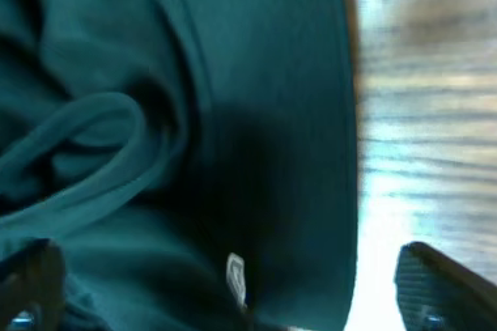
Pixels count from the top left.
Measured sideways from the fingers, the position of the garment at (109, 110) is 3.7 cm left.
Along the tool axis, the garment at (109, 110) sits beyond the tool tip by 4.5 cm.
